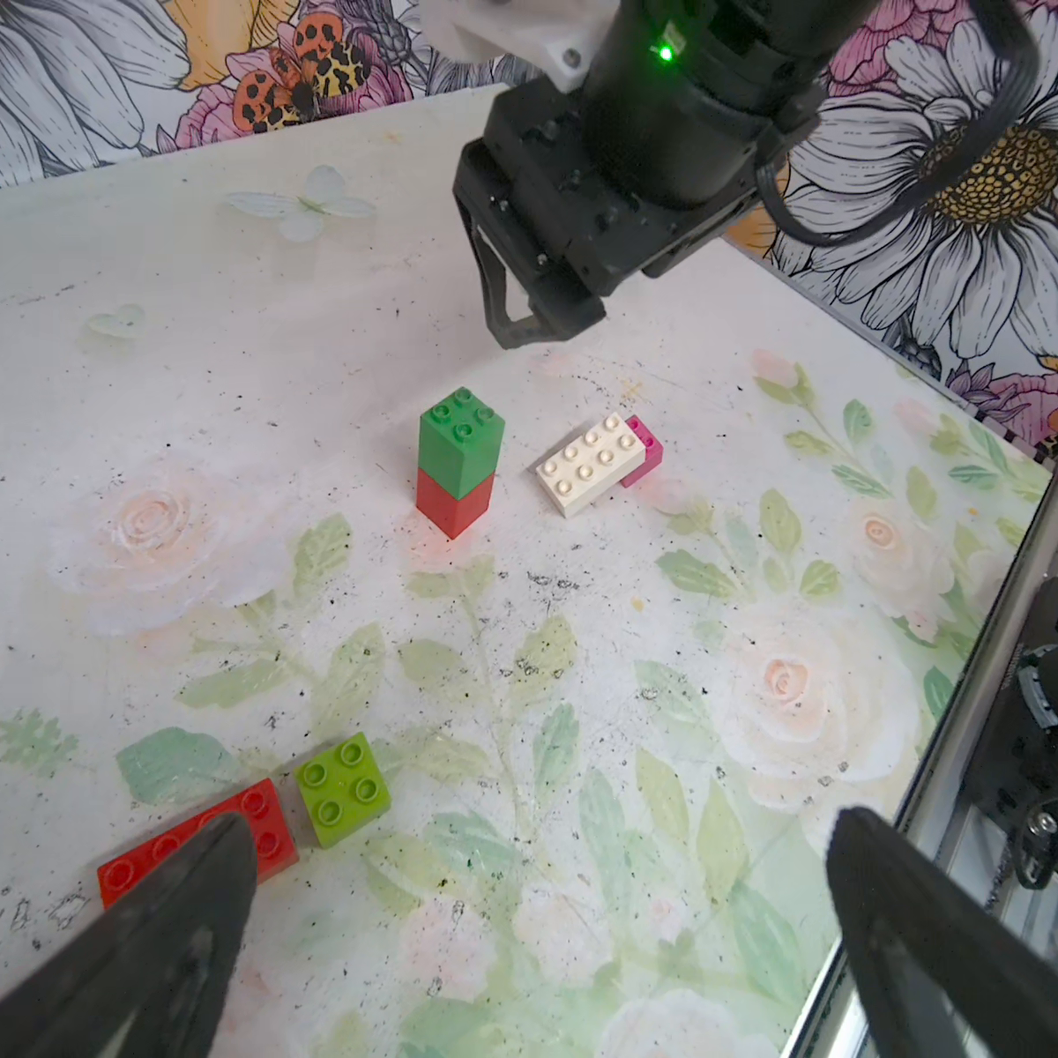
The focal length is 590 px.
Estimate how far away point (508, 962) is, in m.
0.24
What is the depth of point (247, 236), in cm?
46.5
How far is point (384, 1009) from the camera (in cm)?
22.9
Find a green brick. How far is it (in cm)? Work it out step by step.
Location: (341, 784)
Endpoints: (322, 753), (361, 826)
Span in the image = √((361 − 322)² + (826 − 753)²) = 83 px
Physical span ≈ 3.3 cm
Distance = focal length × physical span / span in the image = 590 × 3.3 / 83 = 23.5 cm
